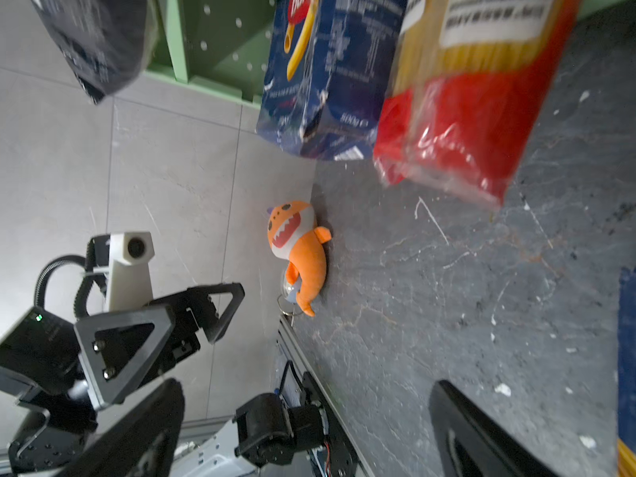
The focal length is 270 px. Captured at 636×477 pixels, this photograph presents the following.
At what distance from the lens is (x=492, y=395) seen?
9.21 inches

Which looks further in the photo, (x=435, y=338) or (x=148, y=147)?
(x=148, y=147)

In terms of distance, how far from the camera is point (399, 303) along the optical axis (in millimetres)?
344

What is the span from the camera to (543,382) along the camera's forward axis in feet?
0.67

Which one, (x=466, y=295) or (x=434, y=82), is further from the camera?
(x=466, y=295)

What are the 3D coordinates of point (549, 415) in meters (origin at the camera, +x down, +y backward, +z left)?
(0.120, -0.199, -0.167)

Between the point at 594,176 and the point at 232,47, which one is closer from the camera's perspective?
the point at 594,176

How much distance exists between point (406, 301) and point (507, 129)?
0.853 ft

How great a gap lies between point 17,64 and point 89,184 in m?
0.21

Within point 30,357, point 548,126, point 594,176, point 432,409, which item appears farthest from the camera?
point 30,357

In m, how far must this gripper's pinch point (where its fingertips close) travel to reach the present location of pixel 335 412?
0.43

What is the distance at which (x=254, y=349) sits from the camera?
2.444ft

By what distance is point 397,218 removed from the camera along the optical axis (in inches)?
14.26

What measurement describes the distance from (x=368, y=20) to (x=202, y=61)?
18.8cm

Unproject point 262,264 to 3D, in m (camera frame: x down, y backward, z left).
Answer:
(0.066, -0.709, 0.151)

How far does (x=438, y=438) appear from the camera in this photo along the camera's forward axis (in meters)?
0.09

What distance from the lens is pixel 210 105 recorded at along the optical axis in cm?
59.2

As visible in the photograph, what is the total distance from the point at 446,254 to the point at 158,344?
0.28 meters

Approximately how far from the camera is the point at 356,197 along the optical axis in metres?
0.46

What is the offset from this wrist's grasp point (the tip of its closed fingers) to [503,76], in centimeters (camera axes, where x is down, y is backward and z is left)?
(-10.5, -0.5, -7.1)

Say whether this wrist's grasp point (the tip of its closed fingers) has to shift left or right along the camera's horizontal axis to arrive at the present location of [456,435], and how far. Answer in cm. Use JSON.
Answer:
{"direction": "right", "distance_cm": 4.5}

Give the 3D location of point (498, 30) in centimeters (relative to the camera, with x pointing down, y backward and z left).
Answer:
(-7.0, -9.9, -6.5)

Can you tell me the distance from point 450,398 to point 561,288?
179 millimetres

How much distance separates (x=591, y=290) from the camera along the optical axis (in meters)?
0.19

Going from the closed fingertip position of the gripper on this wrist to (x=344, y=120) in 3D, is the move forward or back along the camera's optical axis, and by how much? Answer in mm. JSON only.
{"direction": "forward", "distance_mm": 74}

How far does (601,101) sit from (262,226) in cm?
60.8

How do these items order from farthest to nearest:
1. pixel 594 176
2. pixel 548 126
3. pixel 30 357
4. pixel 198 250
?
pixel 198 250 → pixel 30 357 → pixel 548 126 → pixel 594 176
